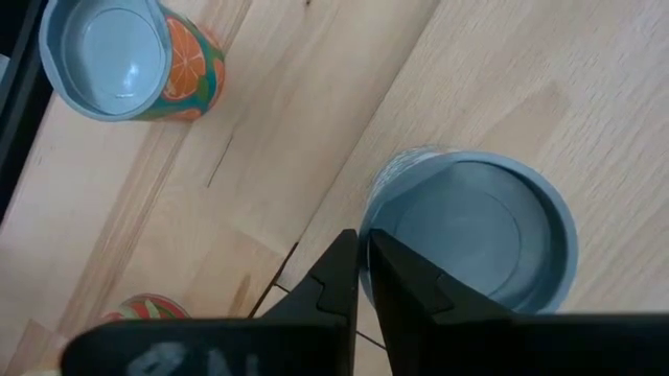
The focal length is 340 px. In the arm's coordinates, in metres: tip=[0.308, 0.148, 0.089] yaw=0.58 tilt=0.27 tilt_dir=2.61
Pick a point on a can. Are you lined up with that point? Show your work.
Can: at (471, 235)
Where the gripper would land: (370, 200)
Gap right in the image ≈ 0.035 m
Gap up in the image ≈ 0.002 m
Image right, in the arm's axes = (cos(yaw), sin(yaw)) = (cos(0.58), sin(0.58)) = (0.836, 0.548)
Image up, in the arm's axes = (-sin(yaw), cos(yaw)) = (-0.548, 0.836)
Move = gap right × image right + gap up × image up = 0.035 × (0.836, 0.548) + 0.002 × (-0.548, 0.836) = (0.028, 0.021) m
New position = tip + move = (0.308, 0.148) + (0.028, 0.021) = (0.336, 0.169) m
Length of the move = √(0.028² + 0.021²) = 0.035 m
Lined up (within 0.02 m)? 0.035 ≥ 0.02, so no
